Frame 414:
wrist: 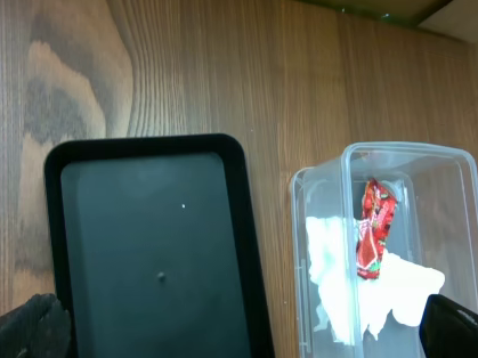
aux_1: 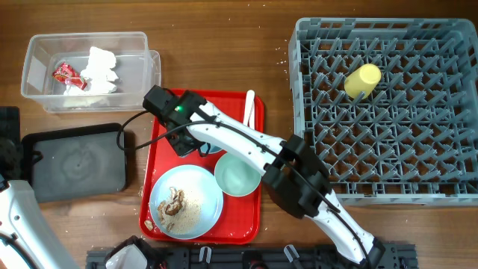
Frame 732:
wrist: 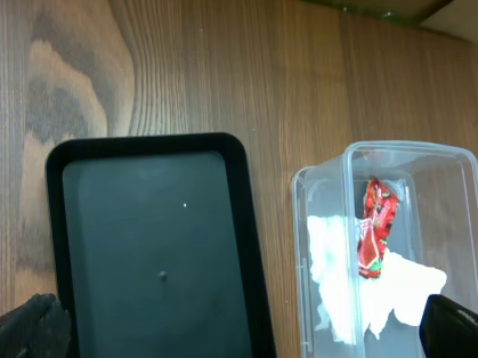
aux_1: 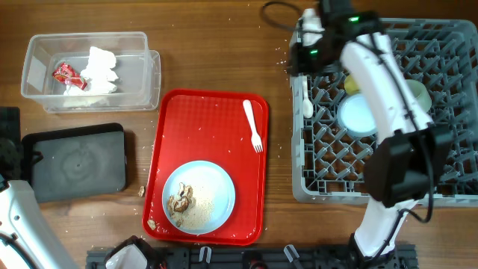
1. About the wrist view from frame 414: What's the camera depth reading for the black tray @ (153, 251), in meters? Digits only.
0.374
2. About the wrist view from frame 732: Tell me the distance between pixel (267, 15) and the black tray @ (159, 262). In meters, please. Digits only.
0.328
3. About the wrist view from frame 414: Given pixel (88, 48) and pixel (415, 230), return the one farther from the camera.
pixel (415, 230)
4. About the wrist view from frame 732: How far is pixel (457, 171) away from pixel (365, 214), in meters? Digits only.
0.123
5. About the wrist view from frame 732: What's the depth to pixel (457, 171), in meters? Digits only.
0.446
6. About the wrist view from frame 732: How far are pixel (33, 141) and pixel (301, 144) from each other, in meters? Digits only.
0.291
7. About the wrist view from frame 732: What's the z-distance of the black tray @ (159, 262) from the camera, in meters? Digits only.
0.373
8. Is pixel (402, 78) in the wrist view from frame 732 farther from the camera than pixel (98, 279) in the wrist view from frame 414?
yep
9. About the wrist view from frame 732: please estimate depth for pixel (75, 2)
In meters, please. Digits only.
0.386
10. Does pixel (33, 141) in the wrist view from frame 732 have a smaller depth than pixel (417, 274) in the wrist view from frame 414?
yep
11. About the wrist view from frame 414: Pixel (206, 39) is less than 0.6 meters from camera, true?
yep
